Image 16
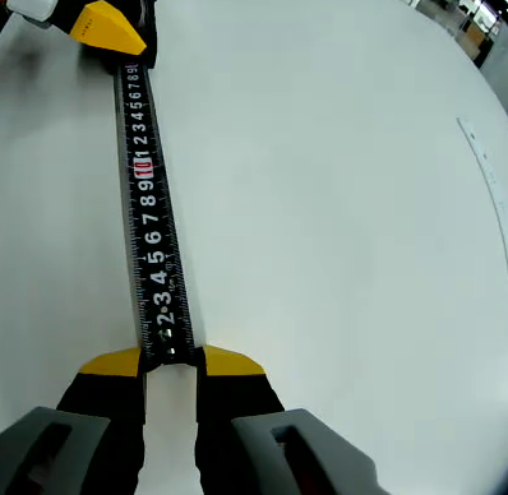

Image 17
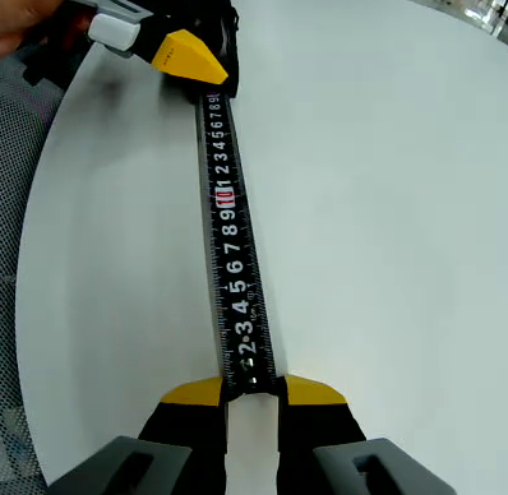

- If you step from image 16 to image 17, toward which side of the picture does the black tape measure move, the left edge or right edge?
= right edge
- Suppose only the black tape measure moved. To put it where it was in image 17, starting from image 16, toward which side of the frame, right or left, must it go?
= right
